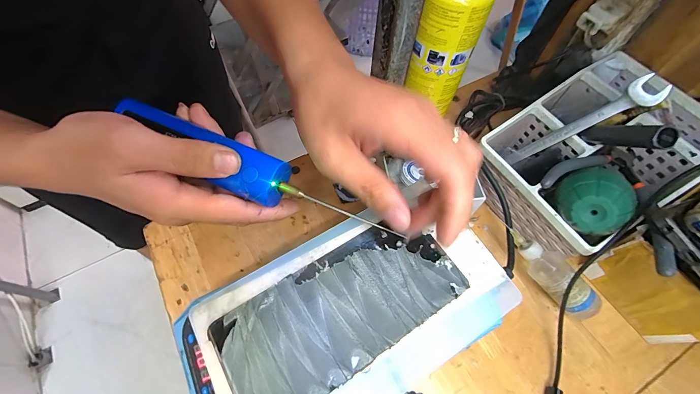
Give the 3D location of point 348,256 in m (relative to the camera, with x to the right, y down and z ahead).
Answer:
(-0.001, 0.040, 0.211)

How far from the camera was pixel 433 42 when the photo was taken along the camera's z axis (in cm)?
29.2

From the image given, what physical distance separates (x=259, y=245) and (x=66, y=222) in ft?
3.941

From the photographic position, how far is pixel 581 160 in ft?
0.978

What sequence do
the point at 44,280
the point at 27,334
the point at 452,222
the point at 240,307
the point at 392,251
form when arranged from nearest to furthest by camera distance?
the point at 452,222 → the point at 240,307 → the point at 392,251 → the point at 27,334 → the point at 44,280

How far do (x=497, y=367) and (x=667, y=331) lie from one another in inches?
5.96

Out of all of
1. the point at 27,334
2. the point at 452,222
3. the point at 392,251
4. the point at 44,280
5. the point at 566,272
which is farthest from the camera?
the point at 44,280

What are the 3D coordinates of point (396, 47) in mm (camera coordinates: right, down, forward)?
(46, -145, 303)

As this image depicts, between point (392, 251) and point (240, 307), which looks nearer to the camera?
point (240, 307)

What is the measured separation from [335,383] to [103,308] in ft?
3.715

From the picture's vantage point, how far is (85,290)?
0.998 meters

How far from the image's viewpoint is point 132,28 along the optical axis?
441 mm

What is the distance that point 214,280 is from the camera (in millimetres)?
335

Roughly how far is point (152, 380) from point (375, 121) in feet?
3.526

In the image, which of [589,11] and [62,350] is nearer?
[589,11]

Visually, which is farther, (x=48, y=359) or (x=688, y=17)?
(x=48, y=359)

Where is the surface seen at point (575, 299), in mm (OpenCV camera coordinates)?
(214, 97, 297)

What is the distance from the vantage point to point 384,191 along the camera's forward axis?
19.3cm

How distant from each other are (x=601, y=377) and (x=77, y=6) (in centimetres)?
70.5

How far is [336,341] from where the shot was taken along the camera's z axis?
18.5cm

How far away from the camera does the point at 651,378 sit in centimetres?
29.6

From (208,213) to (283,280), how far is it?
0.223 ft

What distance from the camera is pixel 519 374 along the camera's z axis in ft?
0.979
